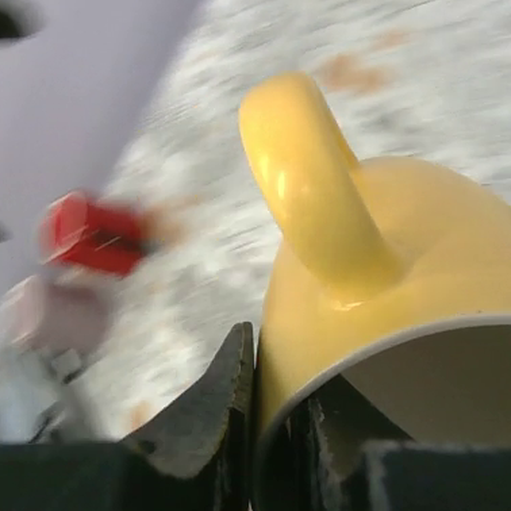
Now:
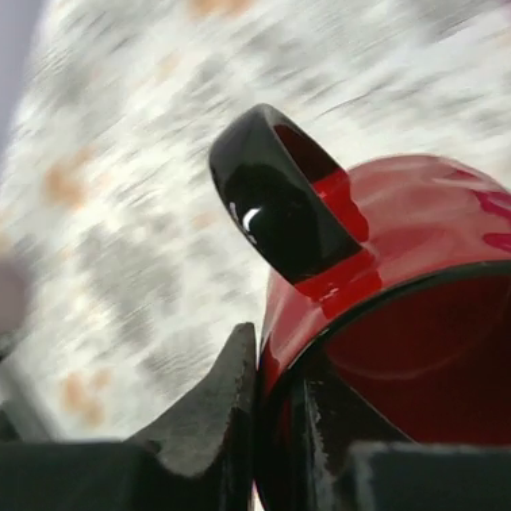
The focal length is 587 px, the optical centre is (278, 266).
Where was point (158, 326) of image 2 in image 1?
hidden
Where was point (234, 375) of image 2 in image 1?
on the gripper
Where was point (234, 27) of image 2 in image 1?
[362, 105]
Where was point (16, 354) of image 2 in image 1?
[86, 377]
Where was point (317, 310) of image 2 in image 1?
moved
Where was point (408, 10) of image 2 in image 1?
out of view
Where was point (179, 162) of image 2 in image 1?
hidden
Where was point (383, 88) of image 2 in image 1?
[504, 178]
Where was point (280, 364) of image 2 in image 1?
on the gripper
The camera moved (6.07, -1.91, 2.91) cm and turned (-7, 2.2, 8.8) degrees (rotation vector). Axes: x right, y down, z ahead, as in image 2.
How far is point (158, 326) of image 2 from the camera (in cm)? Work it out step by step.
Same point in image 1: hidden, so can't triangulate
Estimated depth ≈ 51.1 cm
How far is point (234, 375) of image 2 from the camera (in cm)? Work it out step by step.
Same point in image 1: it moves with the camera, so can't triangulate
Estimated depth ≈ 10.6 cm
